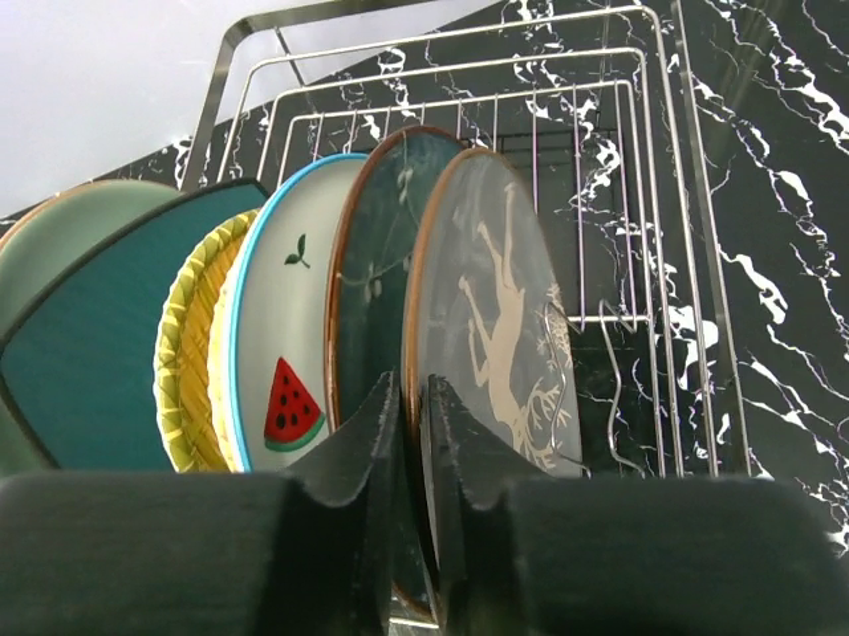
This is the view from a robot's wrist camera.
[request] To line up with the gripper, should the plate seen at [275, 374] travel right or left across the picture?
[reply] right
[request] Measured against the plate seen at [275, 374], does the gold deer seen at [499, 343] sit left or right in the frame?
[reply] right
